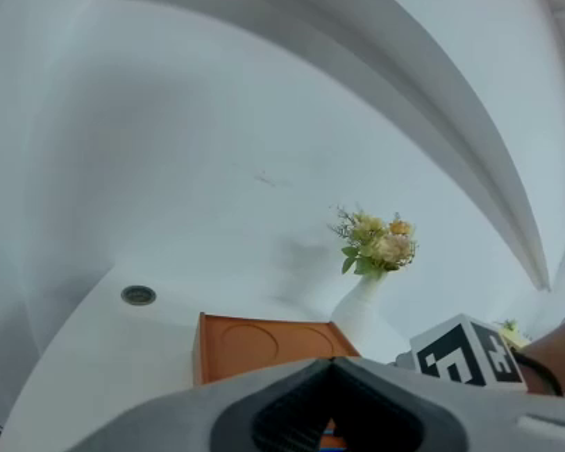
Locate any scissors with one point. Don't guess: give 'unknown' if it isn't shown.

unknown

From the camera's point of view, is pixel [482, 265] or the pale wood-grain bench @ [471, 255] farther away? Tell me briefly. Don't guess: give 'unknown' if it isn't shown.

unknown

